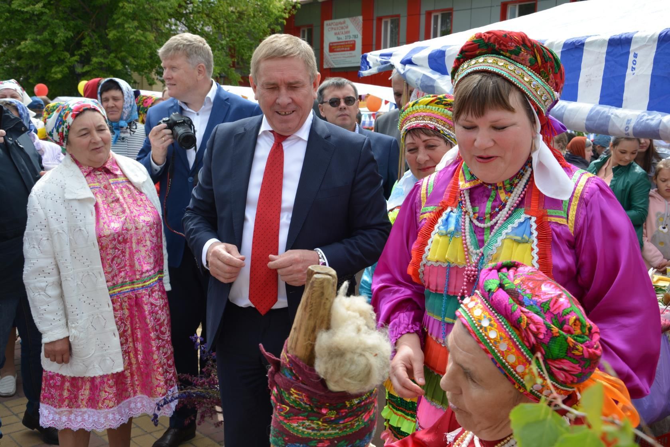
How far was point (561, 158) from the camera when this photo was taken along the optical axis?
1742mm

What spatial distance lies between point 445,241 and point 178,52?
2.79 meters

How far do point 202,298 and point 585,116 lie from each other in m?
2.61

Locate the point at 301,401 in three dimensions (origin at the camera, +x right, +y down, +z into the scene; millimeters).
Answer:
(-70, 371, 1199)

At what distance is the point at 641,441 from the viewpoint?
2.17 m

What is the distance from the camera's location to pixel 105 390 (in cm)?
308

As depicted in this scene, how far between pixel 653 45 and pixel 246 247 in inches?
89.5

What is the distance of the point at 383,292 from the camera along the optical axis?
2014mm

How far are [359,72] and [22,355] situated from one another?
398 cm

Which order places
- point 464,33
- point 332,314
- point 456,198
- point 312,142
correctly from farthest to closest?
1. point 464,33
2. point 312,142
3. point 456,198
4. point 332,314

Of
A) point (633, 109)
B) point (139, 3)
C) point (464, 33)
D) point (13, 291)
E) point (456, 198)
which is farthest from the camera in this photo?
point (139, 3)

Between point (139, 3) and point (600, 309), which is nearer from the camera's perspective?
point (600, 309)

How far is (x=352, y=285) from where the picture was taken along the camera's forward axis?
329cm

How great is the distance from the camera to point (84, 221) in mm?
2973

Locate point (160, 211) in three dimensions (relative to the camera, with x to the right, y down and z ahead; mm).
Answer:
(-1035, -71, 3400)

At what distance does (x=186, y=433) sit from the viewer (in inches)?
153

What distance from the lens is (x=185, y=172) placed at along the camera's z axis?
3678 mm

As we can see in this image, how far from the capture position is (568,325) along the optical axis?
1.15m

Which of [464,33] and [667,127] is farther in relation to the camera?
[464,33]

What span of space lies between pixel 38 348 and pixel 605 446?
156 inches

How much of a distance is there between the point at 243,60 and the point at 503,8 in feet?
36.0

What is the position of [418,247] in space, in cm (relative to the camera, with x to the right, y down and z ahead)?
(28, 8, 191)

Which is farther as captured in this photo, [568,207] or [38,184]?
[38,184]
